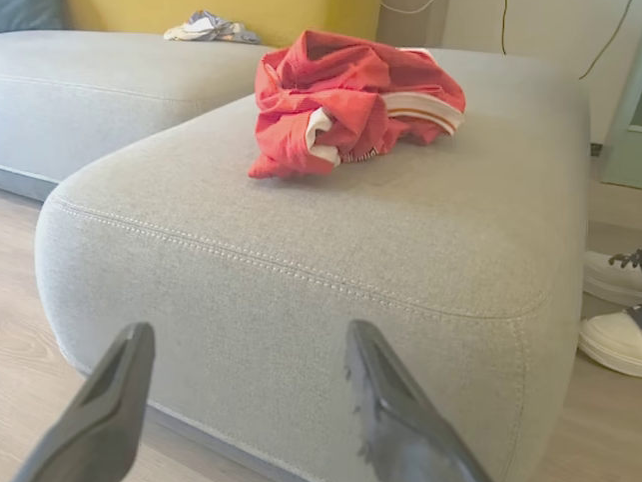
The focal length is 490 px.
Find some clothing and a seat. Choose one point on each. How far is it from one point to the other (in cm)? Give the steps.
Clothing: pixel (347, 102), depth ≈ 44.9 cm
Seat: pixel (328, 252), depth ≈ 41.1 cm
Offset in the image plane ≈ 14.2 cm
Depth offset = 44.9 - 41.1 = 3.8 cm
Total distance = sqrt(offset in the image plane^2 + depth offset^2) = sqrt(14.2^2 + 3.8^2) = 14.7 cm
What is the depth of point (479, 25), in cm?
149.7
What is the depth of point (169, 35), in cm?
121.9
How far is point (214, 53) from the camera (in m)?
1.089
